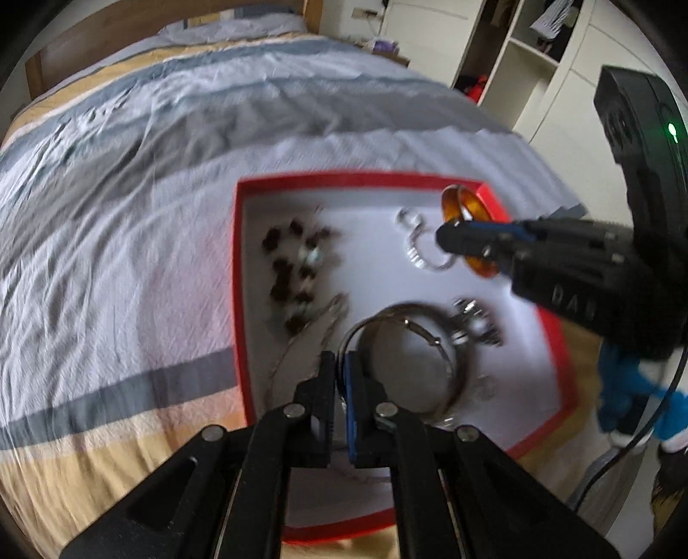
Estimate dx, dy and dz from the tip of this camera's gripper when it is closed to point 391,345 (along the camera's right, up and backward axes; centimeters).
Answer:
(3.0, 0.2, -2.3)

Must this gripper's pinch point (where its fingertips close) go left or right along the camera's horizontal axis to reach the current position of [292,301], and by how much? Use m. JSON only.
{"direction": "left", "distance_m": 0.028}

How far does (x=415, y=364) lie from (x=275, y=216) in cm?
13.5

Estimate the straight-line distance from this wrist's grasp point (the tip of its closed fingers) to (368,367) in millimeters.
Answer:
24

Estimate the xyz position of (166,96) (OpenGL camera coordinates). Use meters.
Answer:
(-0.330, 0.367, -0.316)

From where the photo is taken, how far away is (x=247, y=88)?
323 millimetres

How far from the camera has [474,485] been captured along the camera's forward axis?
1.70 inches

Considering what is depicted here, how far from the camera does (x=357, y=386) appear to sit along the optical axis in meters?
0.091

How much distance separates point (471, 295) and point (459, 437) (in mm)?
142

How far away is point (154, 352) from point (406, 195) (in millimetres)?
212

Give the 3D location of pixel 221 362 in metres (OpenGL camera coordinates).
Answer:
(-0.068, -0.041, -0.135)

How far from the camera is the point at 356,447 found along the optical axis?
0.219 feet

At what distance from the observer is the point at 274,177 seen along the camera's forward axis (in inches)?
6.19

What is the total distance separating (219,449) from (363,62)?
2.585 ft

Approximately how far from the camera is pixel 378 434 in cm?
7.2

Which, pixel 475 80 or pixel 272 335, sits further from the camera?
pixel 475 80

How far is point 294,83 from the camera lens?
346 mm

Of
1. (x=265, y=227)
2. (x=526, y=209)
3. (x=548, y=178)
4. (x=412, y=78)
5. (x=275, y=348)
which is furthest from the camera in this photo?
(x=412, y=78)

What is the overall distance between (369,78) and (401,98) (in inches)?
4.77

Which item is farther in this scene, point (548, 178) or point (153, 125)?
point (548, 178)

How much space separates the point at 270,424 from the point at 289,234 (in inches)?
5.21

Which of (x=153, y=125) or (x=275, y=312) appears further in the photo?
(x=153, y=125)

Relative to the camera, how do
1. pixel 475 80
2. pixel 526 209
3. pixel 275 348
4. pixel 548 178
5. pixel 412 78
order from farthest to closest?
pixel 475 80, pixel 412 78, pixel 548 178, pixel 526 209, pixel 275 348

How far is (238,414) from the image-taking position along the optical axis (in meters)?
0.123

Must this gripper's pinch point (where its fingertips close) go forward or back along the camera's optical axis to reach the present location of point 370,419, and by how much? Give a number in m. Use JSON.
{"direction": "back", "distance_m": 0.055}

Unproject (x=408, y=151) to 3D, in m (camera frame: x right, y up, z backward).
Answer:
(0.076, 0.154, -0.259)

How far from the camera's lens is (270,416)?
0.074 meters
